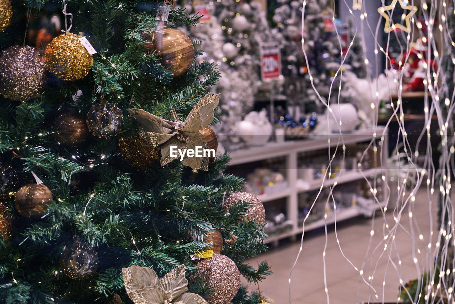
From where the picture was taken, the glittered ball ornament at (172,50) is about 1.29 m away.
Going straight from the golden fabric flower ornament at (178,131) to the sparkling glitter ball at (68,57) covers 0.24 m.
From the glittered ball ornament at (172,50) to pixel (85,235) it is 0.38 m.
The distance of pixel (32,115) from pixel (39,198) is about 0.15 m.
From the look of it, the sparkling glitter ball at (68,57) is 1.21 m from the camera.
